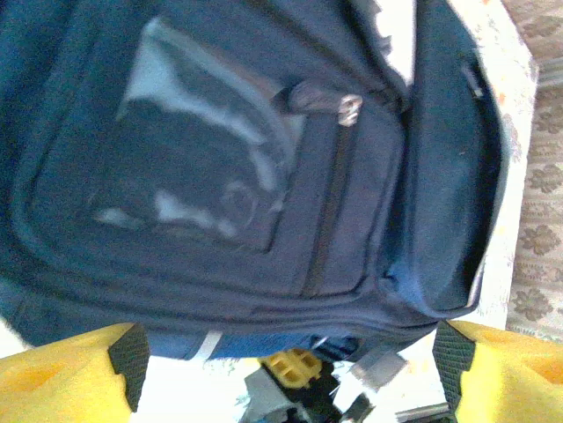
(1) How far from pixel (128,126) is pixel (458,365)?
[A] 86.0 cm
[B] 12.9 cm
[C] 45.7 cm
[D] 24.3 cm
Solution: B
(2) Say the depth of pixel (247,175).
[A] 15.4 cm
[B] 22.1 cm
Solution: A
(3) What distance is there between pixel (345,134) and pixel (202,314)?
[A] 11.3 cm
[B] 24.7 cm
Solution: A
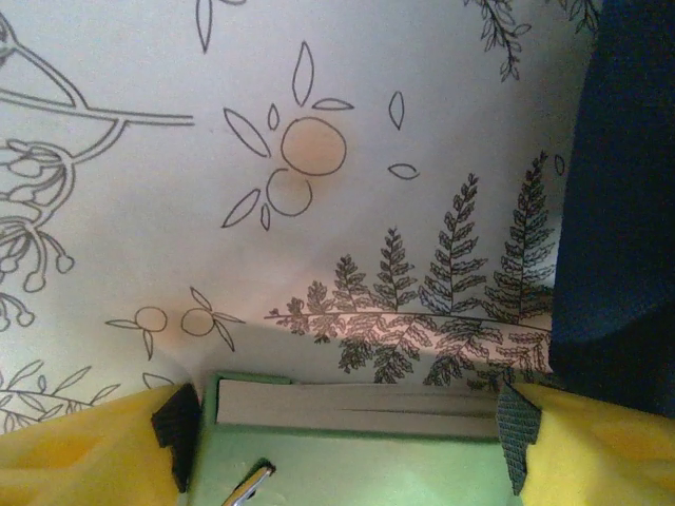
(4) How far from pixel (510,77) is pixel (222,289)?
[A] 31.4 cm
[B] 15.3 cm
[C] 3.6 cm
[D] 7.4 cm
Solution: D
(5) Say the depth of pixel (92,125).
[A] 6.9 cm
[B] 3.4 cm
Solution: A
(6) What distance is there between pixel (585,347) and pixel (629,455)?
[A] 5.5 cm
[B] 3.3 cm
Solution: B
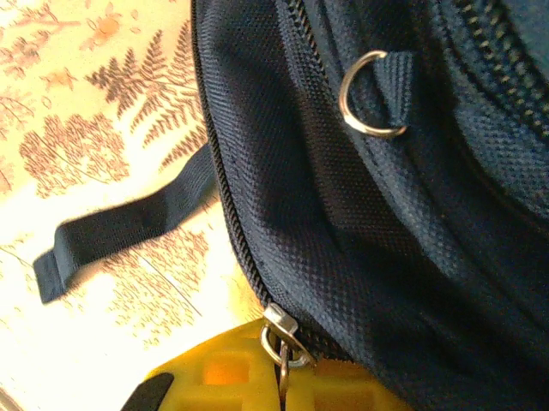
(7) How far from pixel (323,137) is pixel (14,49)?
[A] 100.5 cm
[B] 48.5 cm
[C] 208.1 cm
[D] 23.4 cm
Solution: D
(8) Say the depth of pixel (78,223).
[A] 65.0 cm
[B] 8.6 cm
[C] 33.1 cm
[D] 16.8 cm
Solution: D
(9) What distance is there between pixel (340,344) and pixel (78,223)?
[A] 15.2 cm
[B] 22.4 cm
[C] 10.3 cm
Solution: A
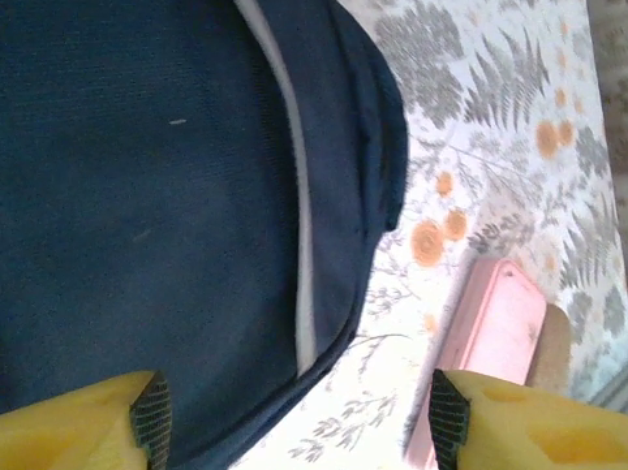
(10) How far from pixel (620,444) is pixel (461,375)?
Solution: 2.5 cm
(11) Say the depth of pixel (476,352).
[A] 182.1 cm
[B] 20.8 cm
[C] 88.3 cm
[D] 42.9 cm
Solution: D
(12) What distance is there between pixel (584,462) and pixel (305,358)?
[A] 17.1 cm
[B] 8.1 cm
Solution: A
